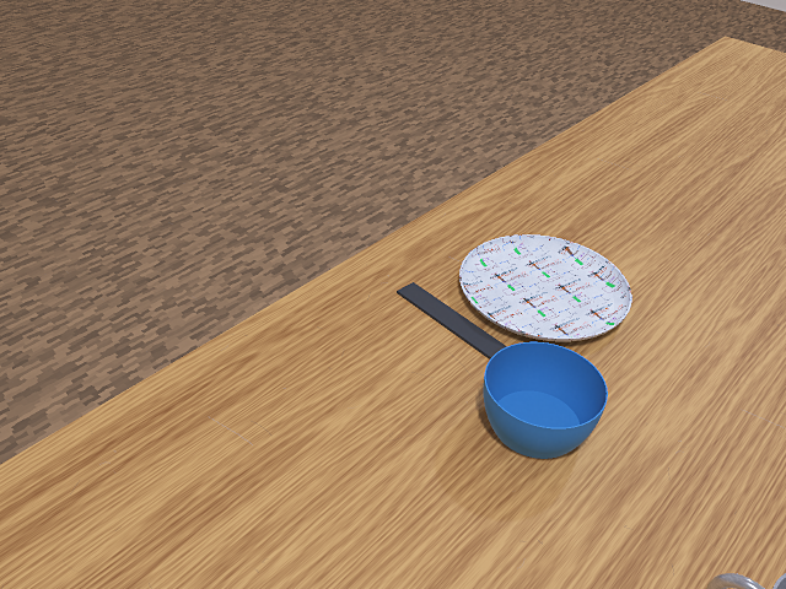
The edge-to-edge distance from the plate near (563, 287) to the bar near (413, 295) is 13 millimetres.
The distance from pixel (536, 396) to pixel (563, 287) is 189 millimetres.
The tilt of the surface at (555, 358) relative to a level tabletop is 84°.
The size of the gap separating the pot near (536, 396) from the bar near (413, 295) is 15 millimetres.
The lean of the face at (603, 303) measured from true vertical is 90°.
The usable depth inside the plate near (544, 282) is 14 millimetres.
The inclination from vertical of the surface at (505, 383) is 21°.
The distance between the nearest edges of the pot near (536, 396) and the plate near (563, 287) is 57 millimetres.
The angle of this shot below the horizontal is 38°.
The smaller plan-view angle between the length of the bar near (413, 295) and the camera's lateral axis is 48°.
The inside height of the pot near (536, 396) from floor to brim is 53 millimetres.
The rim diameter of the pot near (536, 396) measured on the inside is 110 millimetres.
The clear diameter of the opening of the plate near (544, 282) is 193 millimetres.
